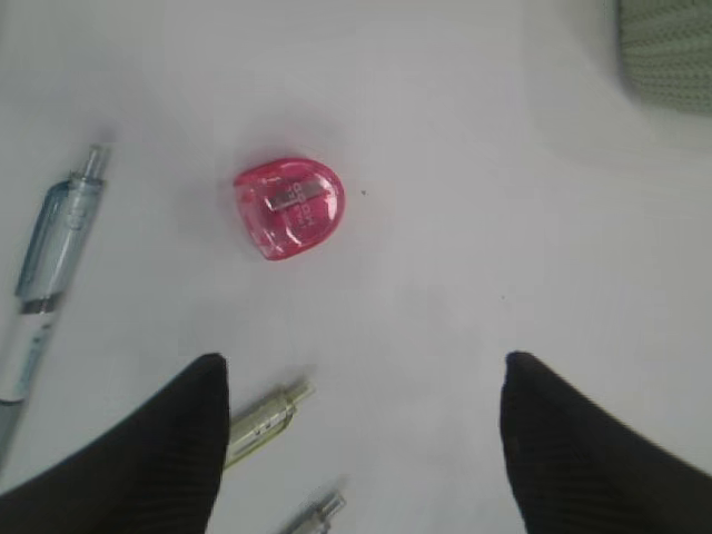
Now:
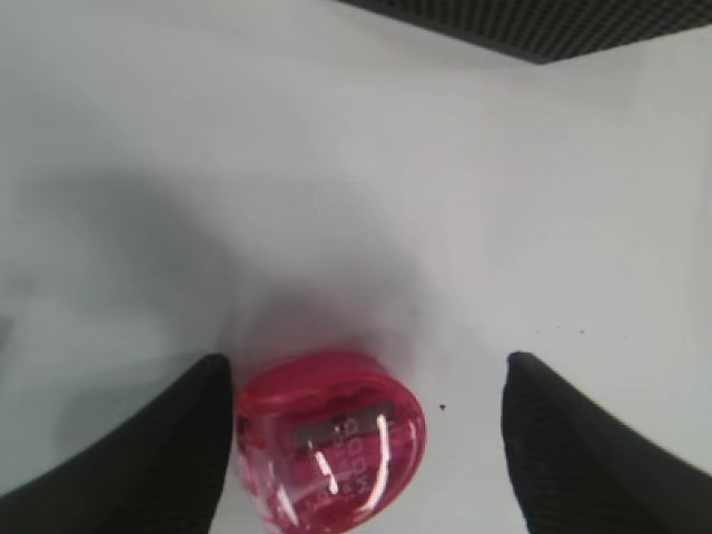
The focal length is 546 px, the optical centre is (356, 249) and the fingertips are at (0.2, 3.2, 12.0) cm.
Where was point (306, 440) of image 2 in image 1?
[274, 197]
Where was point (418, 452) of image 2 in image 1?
[340, 205]
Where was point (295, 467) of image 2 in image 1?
[270, 214]
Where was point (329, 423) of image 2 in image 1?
[286, 187]
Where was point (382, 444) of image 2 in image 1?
[317, 200]
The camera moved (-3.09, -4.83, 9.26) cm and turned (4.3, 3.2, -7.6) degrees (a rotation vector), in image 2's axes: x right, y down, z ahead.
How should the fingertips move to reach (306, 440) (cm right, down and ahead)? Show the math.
Match in image 1: (274, 197)
Lens distortion: small
Without the rotation = (274, 197) rotated by (-4.3, -3.2, 7.6) degrees = (248, 225)
Shift in y = 225 − 440 = -215 px
Pixels from centre = 225 − 249 = -24 px
Depth = (focal length × move down − pixels from centre × move ahead) ÷ shift = (546 × (-4.83) − (-24) × 9.26) ÷ (-215) = (-2637.18 − (-222.24)) ÷ (-215) = -2414.94 ÷ (-215) = 11.2 cm
Right of the camera = (x − centre x) × depth ÷ focal length = (306 − 356) × 11.2 ÷ 546 = -1.0 cm
Down from the camera = (y − centre y) × depth ÷ focal length = (440 − 249) × 11.2 ÷ 546 = 3.9 cm
From the fingertips = (right, down, depth) − fingertips = (-1.0, 3.9, 11.2) − (0.2, 3.2, 12.0) = (-1.2, 0.7, -0.8) cm
Between the fingers? yes
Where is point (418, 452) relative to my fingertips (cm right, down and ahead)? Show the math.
Match in image 1: (340, 205)
Lens distortion: small
Without the rotation = (340, 205) rotated by (-4.3, -3.2, 7.6) degrees = (313, 242)
Shift in y = 242 − 452 = -210 px
Pixels from centre = 242 − 249 = -7 px
Depth = (focal length × move down − pixels from centre × move ahead) ÷ shift = (546 × (-4.83) − (-7) × 9.26) ÷ (-210) = (-2637.18 − (-64.82)) ÷ (-210) = -2572.36 ÷ (-210) = 12.2 cm
Right of the camera = (x − centre x) × depth ÷ focal length = (418 − 356) × 12.2 ÷ 546 = 1.4 cm
Down from the camera = (y − centre y) × depth ÷ focal length = (452 − 249) × 12.2 ÷ 546 = 4.5 cm
From the fingertips = (right, down, depth) − fingertips = (1.4, 4.5, 12.2) − (0.2, 3.2, 12.0) = (1.2, 1.3, 0.2) cm
Between the fingers? maybe
